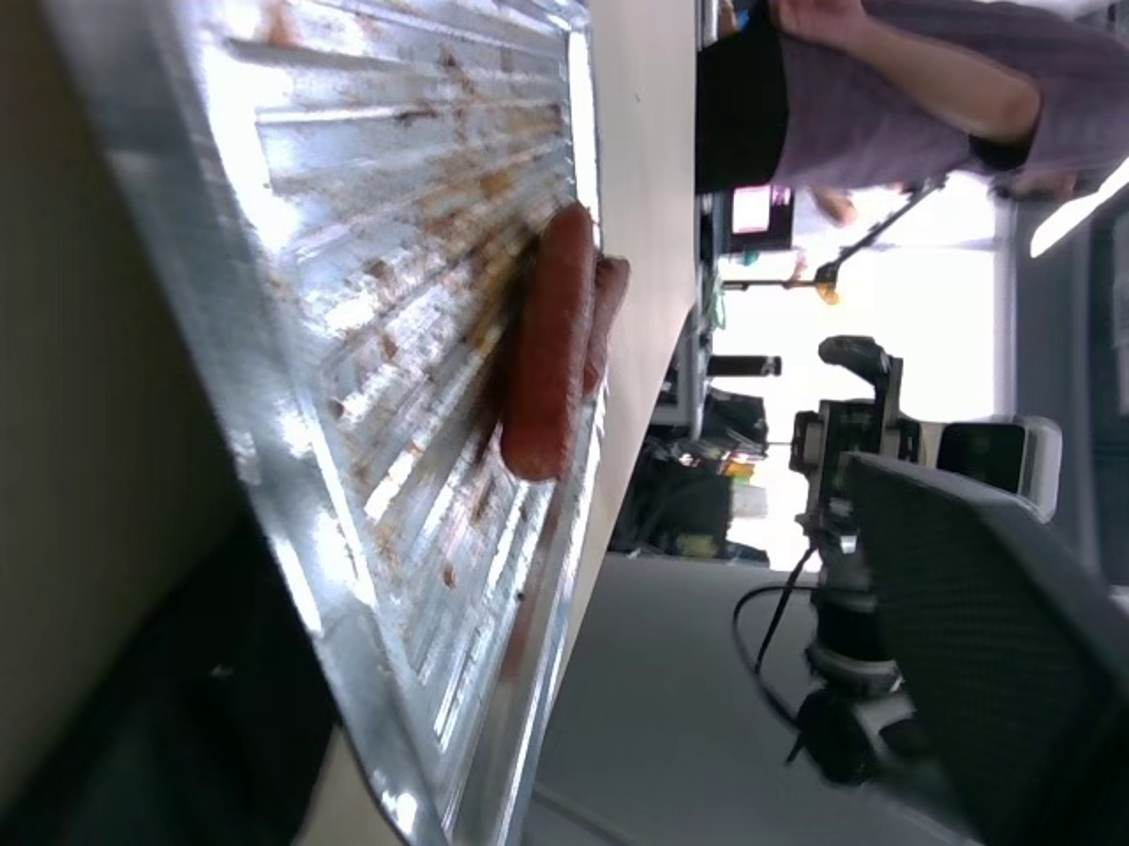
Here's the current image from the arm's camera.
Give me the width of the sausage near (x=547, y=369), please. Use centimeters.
1.5 centimeters
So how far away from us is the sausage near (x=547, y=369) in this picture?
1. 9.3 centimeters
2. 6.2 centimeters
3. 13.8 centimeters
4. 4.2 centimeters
3
